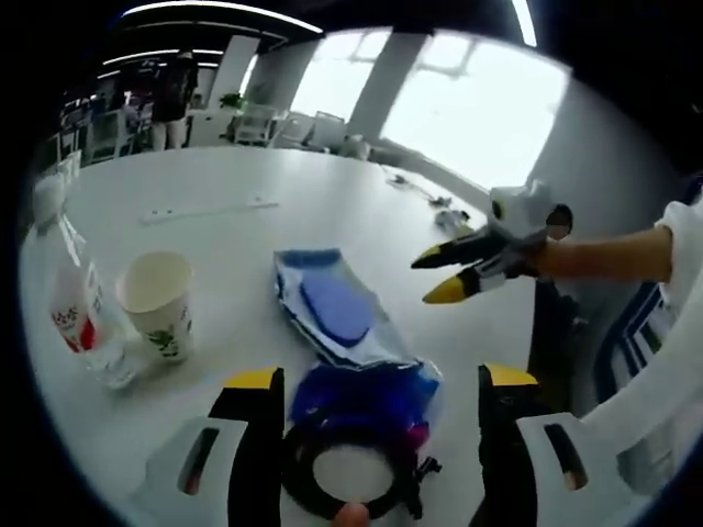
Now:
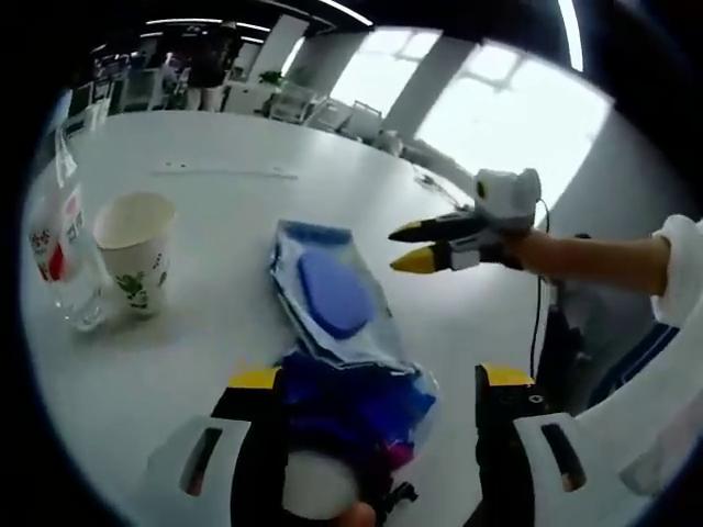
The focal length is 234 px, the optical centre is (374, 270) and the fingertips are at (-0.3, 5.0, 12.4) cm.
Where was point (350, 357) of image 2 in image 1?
[364, 361]
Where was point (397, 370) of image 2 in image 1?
[402, 364]
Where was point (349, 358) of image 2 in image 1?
[363, 361]
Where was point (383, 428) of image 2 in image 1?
[399, 414]
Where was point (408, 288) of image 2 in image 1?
[402, 291]
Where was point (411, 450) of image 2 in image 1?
[427, 429]
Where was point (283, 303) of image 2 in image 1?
[298, 327]
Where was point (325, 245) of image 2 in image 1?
[320, 266]
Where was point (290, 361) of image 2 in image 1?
[314, 373]
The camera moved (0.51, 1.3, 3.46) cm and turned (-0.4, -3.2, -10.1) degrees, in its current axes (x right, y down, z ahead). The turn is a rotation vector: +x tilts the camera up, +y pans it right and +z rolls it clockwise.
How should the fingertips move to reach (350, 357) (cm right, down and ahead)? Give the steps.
In image 1: (364, 361)
Lens distortion: too large to triangulate
Depth ≈ 14.6 cm
Right of the camera ≈ -1.6 cm
Down from the camera ≈ 5.8 cm
From the fingertips = (right, down, depth) − fingertips = (-1.6, 5.8, 14.6) − (-0.3, 5.0, 12.4) = (-1.3, 0.8, 2.2) cm
Between the fingers? no
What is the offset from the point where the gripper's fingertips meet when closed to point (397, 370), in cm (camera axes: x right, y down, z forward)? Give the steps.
In image 1: (402, 364)
Lens distortion: small
With the camera's turn undone = (402, 364) rotated by (0.4, 3.2, 10.1) degrees = (398, 367)
Disparity in y = 367 − 370 = -3 px, too small to triangulate
Depth ≈ 16.7 cm
Right of the camera ≈ 1.7 cm
Down from the camera ≈ 7.7 cm
From the fingertips = (right, down, depth) − fingertips = (1.7, 7.7, 16.7) − (-0.3, 5.0, 12.4) = (2.0, 2.7, 4.3) cm
Between the fingers? no
